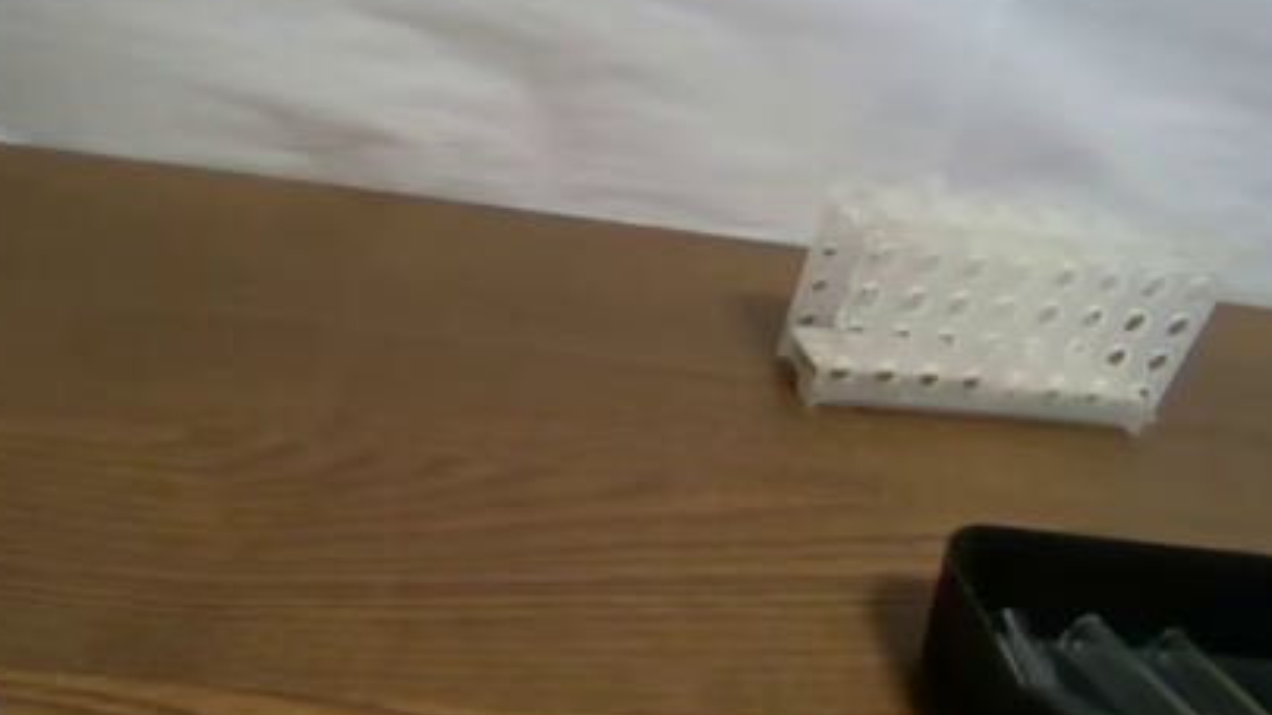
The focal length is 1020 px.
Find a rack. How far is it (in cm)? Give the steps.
Pixel: (999, 316)
Edges: (799, 292), (1200, 325)
Size in pixels = sqrt((1200 - 799)^2 + (325 - 292)^2) = 402 px
Real size ≈ 18.1 cm
Distance from the camera = focal length * real size / size in pixels = 1020 * 18.1 / 402 = 45.9 cm
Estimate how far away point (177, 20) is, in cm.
58.2
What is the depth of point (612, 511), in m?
0.400
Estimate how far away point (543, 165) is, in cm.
62.3
